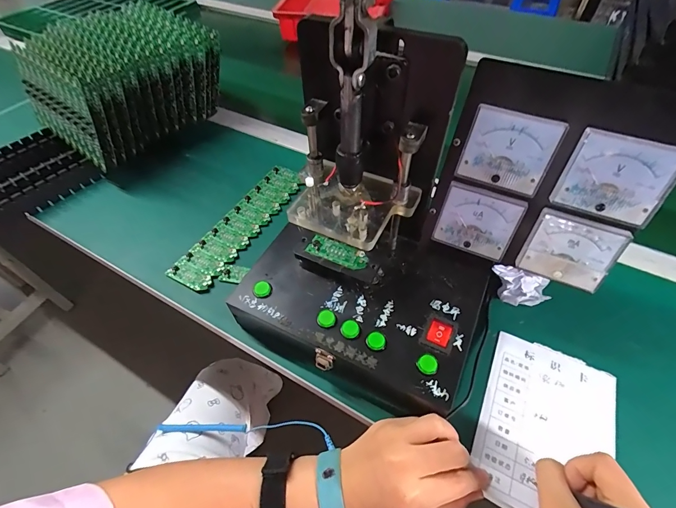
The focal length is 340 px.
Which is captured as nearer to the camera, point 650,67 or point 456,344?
point 456,344

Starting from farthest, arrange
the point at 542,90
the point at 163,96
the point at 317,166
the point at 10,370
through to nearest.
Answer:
the point at 10,370 > the point at 163,96 > the point at 317,166 > the point at 542,90

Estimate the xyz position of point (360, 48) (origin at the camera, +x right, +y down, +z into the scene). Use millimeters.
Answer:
(13, -124, 204)

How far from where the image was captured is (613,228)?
26.6cm

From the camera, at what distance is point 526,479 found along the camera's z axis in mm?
276

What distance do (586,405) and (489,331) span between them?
10.0cm

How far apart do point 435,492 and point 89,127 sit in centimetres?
53.9

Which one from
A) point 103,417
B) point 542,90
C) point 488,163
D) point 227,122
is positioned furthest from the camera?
point 103,417

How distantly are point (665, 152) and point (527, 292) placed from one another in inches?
6.89

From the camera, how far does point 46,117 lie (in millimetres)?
508

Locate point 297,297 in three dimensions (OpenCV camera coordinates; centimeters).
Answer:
(-3.9, 4.1, 32.3)

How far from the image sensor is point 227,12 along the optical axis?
2.853 ft

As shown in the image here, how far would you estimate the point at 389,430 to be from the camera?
0.906ft

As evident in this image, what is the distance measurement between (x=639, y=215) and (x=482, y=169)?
0.379ft

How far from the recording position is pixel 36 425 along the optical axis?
0.890 meters

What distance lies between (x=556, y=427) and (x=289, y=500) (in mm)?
237

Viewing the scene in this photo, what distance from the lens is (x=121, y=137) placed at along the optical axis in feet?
1.482

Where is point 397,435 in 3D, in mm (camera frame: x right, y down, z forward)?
(47, 143, 267)

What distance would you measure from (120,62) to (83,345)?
973 millimetres

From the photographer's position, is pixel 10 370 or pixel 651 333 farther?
pixel 10 370

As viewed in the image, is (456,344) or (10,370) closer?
(456,344)

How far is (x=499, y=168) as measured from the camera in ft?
0.905

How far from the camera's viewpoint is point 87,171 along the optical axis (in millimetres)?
484
